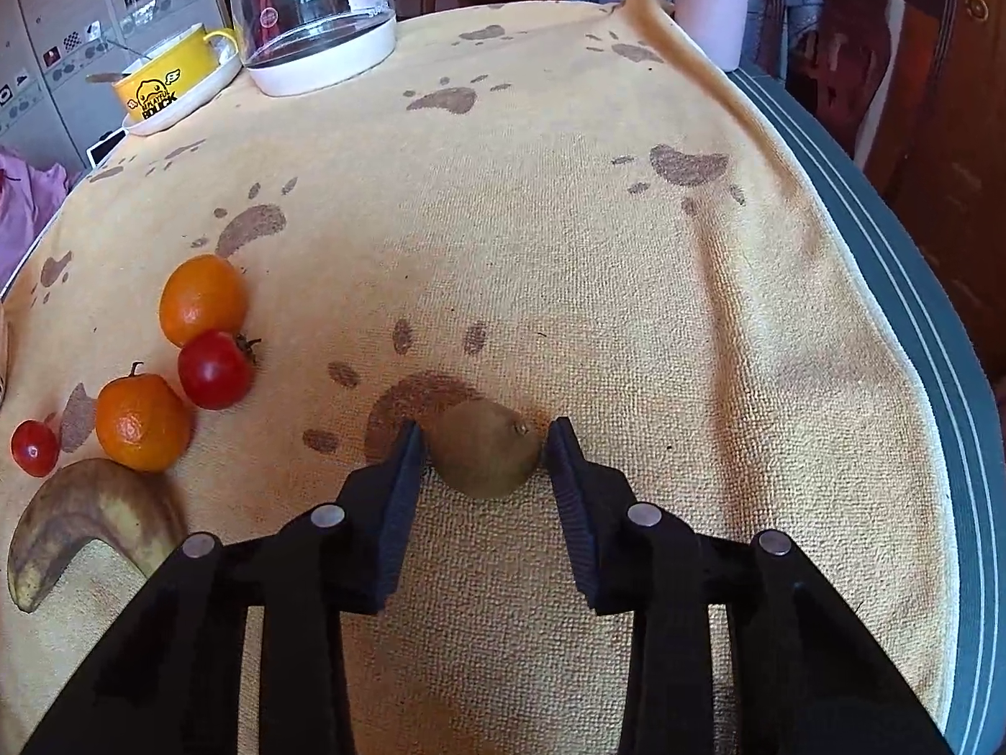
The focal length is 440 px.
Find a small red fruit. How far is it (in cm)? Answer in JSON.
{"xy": [215, 365], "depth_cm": 13.2}
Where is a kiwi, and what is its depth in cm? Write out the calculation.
Pixel: (483, 446)
Edges: (433, 424), (531, 473)
Size in pixels = √((531 - 433)² + (473 - 424)²) = 110 px
Physical size ≈ 2.9 cm
Depth = focal length · physical size / size in pixels = 440 · 2.9 / 110 = 11.6 cm
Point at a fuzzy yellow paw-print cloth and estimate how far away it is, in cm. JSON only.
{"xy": [543, 212], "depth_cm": 18.9}
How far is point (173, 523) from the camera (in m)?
0.111
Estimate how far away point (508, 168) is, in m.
0.210
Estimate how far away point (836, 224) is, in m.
0.175
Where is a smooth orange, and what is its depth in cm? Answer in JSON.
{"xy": [203, 296], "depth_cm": 14.5}
